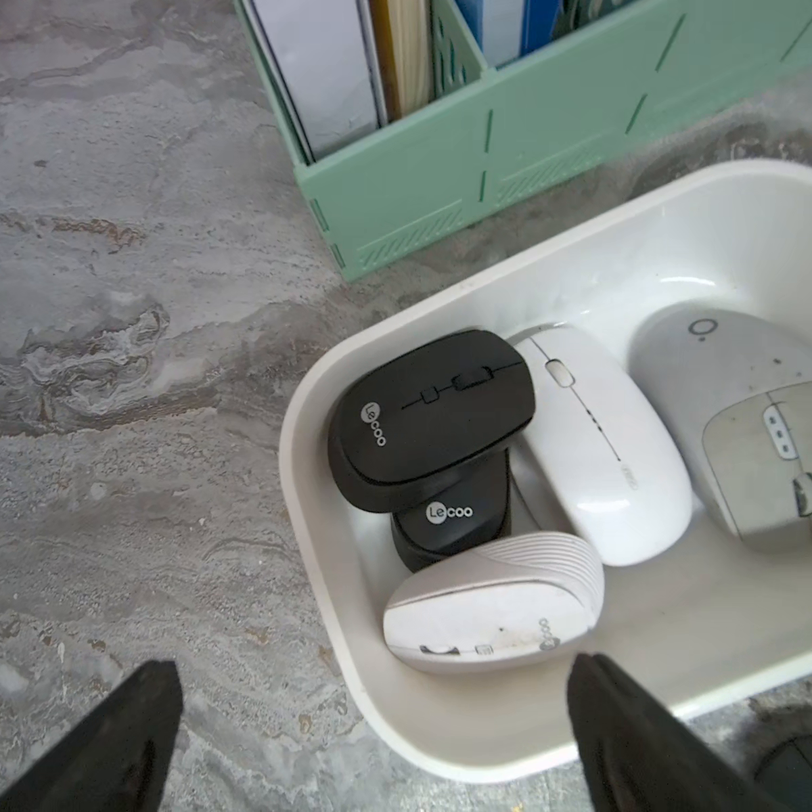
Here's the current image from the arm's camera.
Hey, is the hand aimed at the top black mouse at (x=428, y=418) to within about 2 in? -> yep
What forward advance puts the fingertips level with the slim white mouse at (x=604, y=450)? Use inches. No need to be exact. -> ~4 in
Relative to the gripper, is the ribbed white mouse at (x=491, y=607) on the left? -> nope
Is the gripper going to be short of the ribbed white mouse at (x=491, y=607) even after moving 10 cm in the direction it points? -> nope
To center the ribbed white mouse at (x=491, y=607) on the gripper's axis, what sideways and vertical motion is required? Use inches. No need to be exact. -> right by 2 in; down by 2 in
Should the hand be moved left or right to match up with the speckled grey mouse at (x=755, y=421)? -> right
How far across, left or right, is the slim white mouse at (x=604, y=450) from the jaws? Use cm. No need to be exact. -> right by 10 cm
